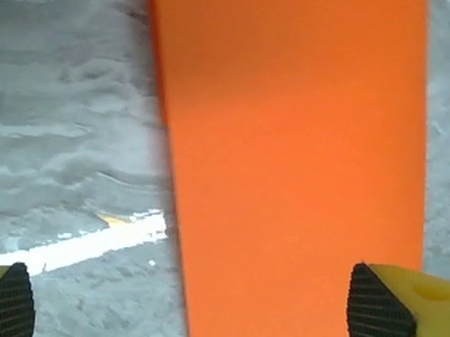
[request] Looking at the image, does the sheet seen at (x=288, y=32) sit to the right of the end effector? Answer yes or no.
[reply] yes
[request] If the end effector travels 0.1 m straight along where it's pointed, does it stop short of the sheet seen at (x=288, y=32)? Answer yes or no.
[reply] no
